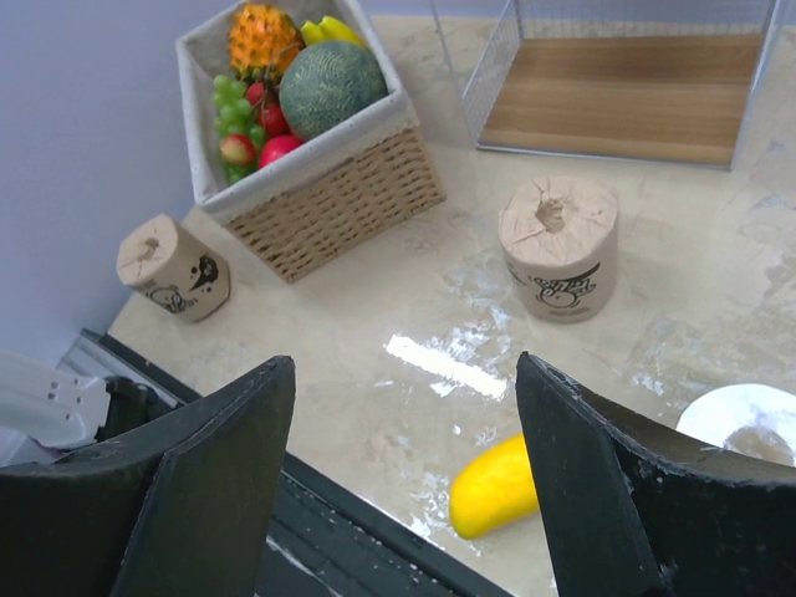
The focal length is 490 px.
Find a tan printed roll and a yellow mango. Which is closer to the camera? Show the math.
Tan printed roll: pixel (164, 261), depth ≈ 60.6 cm
Yellow mango: pixel (493, 494), depth ≈ 41.7 cm
Compare the depths: 41.7 < 60.6
Closer to the camera: yellow mango
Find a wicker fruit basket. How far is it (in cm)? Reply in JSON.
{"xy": [363, 177], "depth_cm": 56.2}
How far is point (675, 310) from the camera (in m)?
0.479
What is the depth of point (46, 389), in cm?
44.9
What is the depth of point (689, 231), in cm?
50.6
